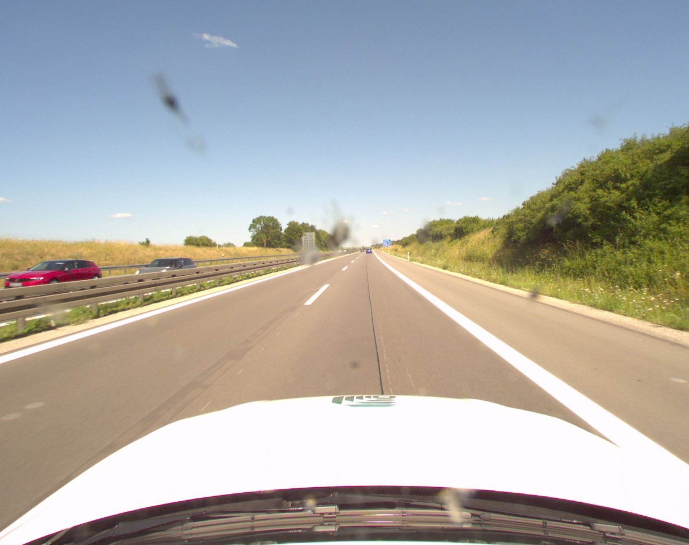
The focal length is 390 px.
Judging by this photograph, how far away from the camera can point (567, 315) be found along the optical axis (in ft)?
28.4

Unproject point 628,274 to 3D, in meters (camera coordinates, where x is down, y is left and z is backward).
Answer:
(0.05, -8.61, -11.64)

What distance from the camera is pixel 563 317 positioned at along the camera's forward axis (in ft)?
27.6

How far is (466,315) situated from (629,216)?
916 cm

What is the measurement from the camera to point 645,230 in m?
12.5

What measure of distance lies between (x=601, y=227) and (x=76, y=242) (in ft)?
147

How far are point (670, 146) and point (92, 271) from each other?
1039 inches

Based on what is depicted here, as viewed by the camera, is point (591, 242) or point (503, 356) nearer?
point (503, 356)

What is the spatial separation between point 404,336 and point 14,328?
305 inches

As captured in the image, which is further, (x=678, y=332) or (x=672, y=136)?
(x=672, y=136)

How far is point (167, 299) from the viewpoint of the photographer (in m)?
12.9

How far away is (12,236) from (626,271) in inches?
1512

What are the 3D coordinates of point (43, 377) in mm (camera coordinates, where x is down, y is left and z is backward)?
(1250, 3680, -5053)

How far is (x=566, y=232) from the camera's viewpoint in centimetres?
1696

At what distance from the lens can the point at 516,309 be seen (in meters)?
9.58

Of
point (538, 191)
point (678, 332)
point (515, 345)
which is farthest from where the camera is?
point (538, 191)

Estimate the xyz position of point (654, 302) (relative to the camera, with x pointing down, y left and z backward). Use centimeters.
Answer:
(73, -788, -976)

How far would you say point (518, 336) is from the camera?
6680 mm

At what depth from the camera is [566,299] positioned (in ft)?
38.2

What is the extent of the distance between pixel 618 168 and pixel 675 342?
36.9ft

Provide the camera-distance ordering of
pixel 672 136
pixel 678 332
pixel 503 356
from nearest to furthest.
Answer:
pixel 503 356, pixel 678 332, pixel 672 136

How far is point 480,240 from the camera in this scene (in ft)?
109

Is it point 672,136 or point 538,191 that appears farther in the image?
point 538,191
